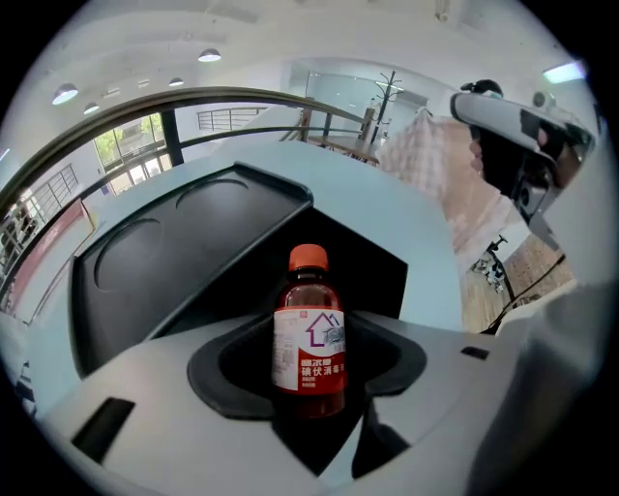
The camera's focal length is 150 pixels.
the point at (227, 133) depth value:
63.2 centimeters
